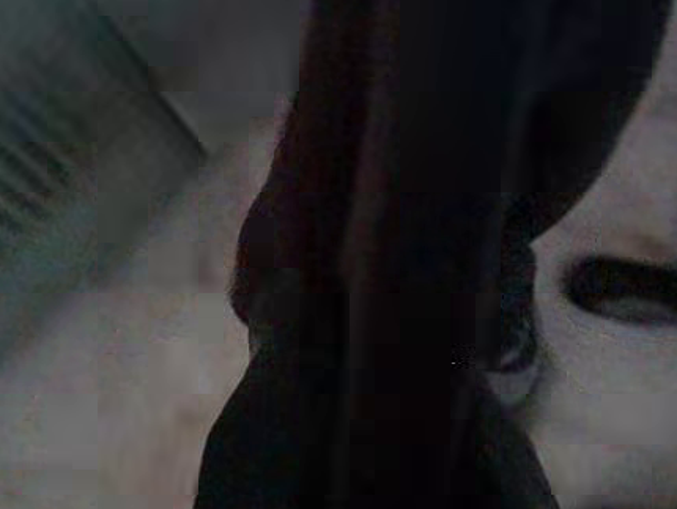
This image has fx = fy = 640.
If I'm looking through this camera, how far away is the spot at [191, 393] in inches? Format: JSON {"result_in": 30.2}
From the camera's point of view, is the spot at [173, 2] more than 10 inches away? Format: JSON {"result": true}
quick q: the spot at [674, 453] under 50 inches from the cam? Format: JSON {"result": true}
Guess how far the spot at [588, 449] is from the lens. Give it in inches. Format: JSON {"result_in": 25.6}
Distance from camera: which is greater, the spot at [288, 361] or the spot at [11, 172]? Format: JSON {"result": "spot at [11, 172]"}
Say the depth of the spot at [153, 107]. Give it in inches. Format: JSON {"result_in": 21.8}
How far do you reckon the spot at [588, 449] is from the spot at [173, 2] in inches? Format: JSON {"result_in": 22.3}
